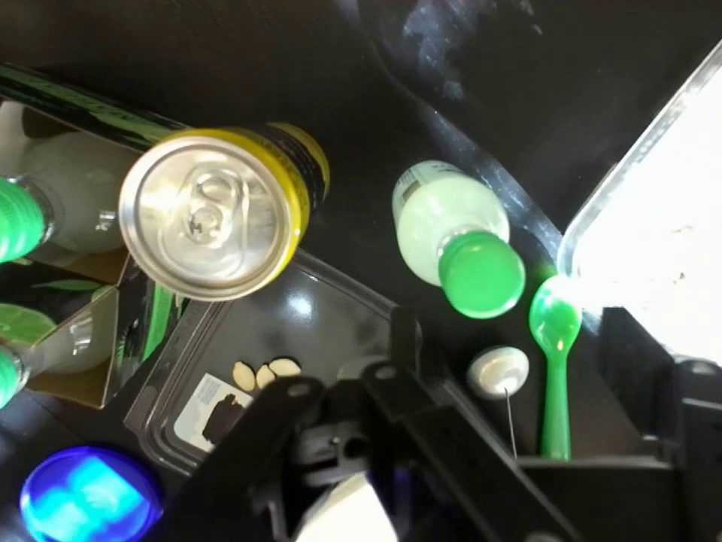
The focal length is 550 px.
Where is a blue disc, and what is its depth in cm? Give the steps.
Pixel: (89, 501)
Endpoints: (21, 494), (159, 494)
Apparent size = 159 − 21 = 138 px
Actual size ≈ 8.8 cm
Depth = focal length × actual size ÷ apparent size = 550 × 8.8 ÷ 138 = 35.1 cm
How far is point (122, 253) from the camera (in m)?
0.218
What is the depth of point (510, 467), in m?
0.085
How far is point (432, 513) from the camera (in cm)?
8.7
